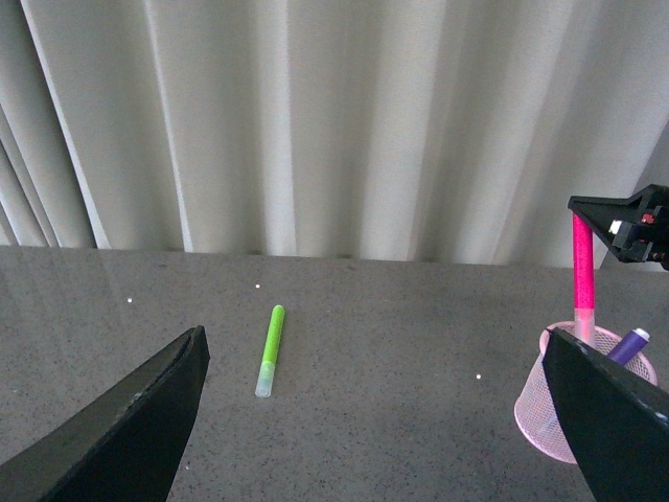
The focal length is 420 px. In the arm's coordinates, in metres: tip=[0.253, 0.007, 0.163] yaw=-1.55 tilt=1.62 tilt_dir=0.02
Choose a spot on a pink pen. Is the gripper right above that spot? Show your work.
Pink pen: at (581, 266)
Spot straight below the gripper: below the picture
Gap right in the picture ~ 0.193 m
Gap up in the picture ~ 0.211 m
Picture right, in the arm's axes = (cos(yaw), sin(yaw)) = (cos(-1.55), sin(-1.55)) = (0.021, -1.000)
Picture up, in the arm's axes = (-sin(yaw), cos(yaw)) = (1.000, 0.021)
Move = gap right * picture right + gap up * picture up = 0.193 * (0.021, -1.000) + 0.211 * (1.000, 0.021) = (0.215, -0.189) m
New position = tip + move = (0.253, 0.007) + (0.215, -0.189) = (0.468, -0.182) m
Length of the move = sqrt(0.215**2 + (-0.189)**2) = 0.286 m
Lined up (within 0.02 m)? 0.286 >= 0.02, so no
